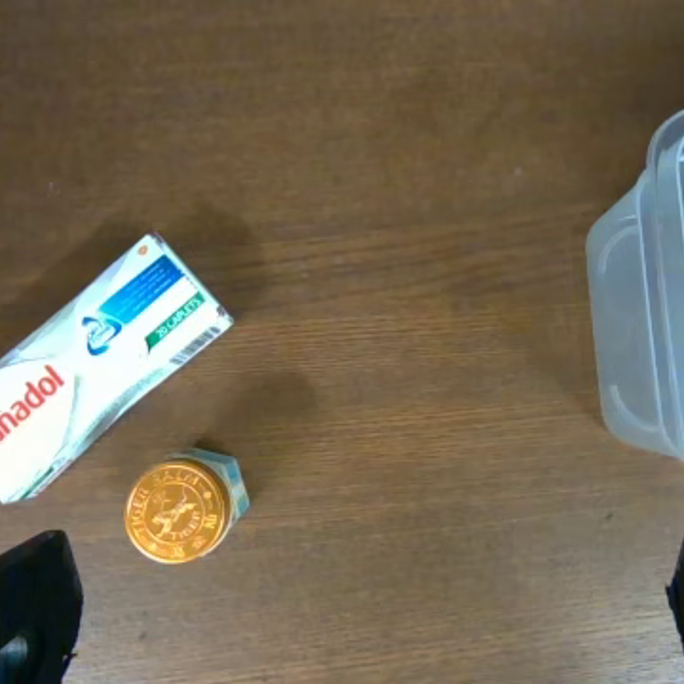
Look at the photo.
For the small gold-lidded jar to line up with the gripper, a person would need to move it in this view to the right.
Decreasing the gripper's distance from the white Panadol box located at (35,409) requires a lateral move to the left.
